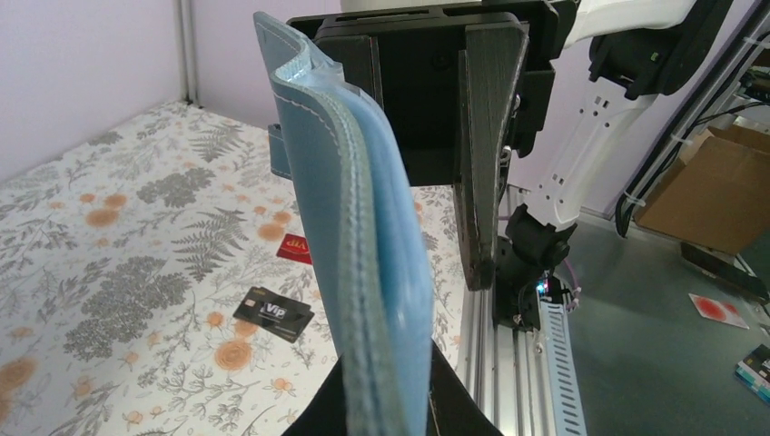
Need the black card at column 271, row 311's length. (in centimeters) Probably 8.8 cm.
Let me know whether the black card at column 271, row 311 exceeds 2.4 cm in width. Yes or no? Yes
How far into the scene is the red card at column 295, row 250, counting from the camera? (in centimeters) It's 60.3 cm away.
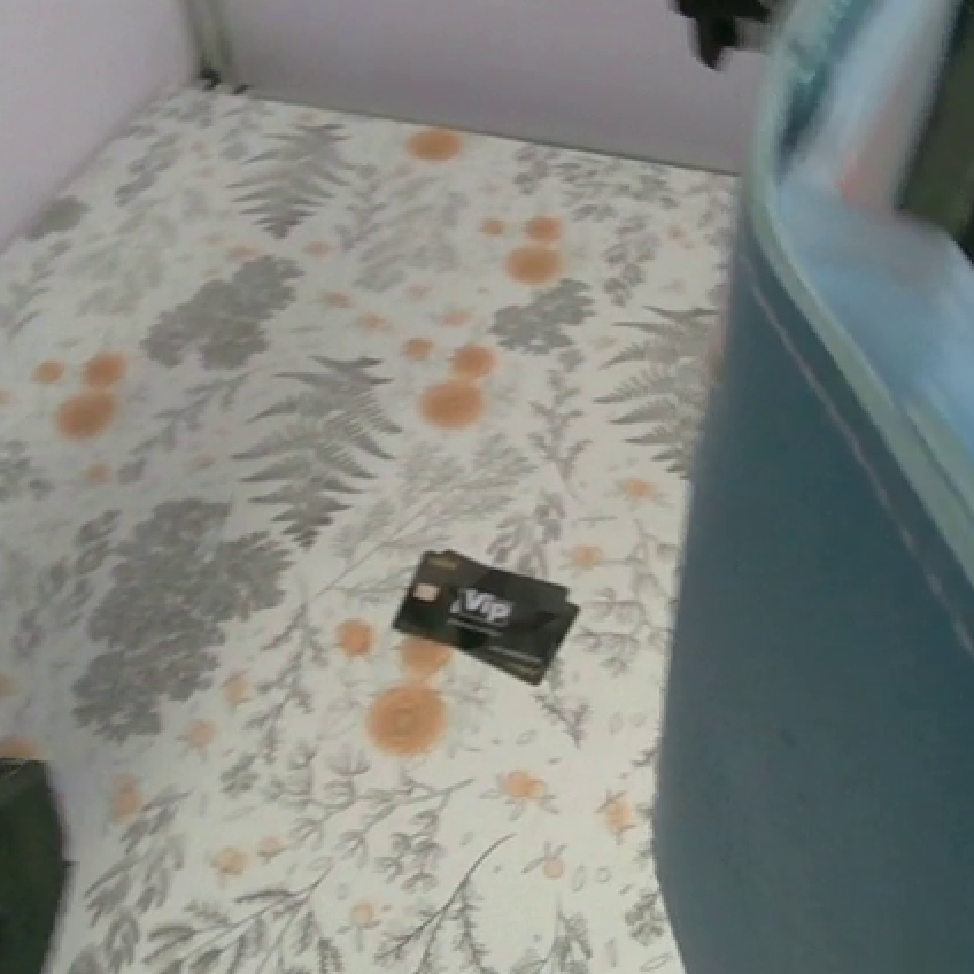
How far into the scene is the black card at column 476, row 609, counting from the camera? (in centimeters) It's 54.3 cm away.
